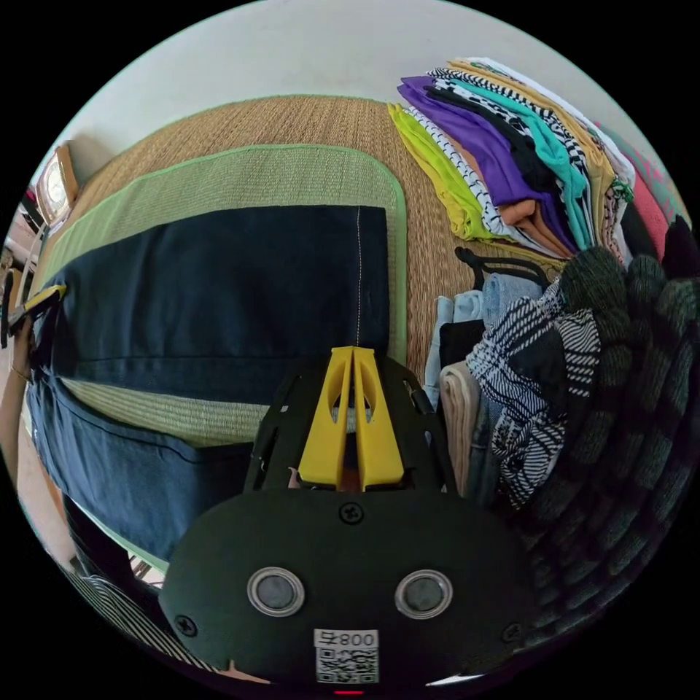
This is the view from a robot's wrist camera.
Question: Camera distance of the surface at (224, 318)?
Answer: 0.168 meters

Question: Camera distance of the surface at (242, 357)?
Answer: 0.170 meters

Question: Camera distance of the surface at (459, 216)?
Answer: 0.194 meters

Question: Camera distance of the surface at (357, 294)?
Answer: 0.187 meters

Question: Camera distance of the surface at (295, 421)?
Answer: 0.075 meters

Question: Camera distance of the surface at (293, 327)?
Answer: 0.177 meters

